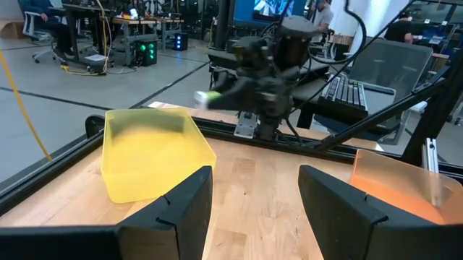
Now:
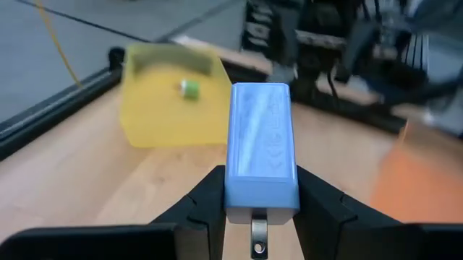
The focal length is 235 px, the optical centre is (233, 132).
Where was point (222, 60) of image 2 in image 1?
[192, 117]
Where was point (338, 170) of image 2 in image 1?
hidden
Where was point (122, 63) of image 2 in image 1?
[101, 129]
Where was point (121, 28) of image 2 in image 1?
[92, 101]
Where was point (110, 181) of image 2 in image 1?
hidden
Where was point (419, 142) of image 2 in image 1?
[372, 167]
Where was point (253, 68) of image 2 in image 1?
[221, 122]
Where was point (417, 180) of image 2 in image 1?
hidden
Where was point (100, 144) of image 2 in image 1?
[80, 204]
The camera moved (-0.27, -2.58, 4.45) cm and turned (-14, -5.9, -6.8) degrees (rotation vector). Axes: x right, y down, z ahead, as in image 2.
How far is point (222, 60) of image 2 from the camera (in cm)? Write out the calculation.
In image 1: (192, 117)
Lens distortion: small
Without the rotation = (192, 117) rotated by (14, 5.9, 6.8) degrees = (221, 54)
Shift in y = 54 - 60 = -6 px, too small to triangulate
Depth ≈ 60.2 cm
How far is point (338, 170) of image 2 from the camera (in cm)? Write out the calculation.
In image 1: hidden, so can't triangulate
Depth ≈ 40.4 cm
